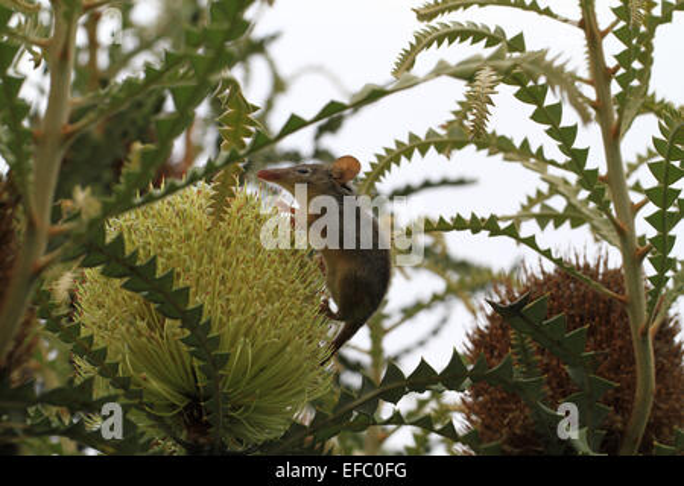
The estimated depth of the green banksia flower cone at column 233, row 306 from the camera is 42 cm.
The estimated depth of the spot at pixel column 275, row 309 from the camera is 43 cm.
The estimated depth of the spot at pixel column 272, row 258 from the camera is 44 cm.
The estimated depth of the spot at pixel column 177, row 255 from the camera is 43 cm.
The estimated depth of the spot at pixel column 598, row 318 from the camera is 54 cm.
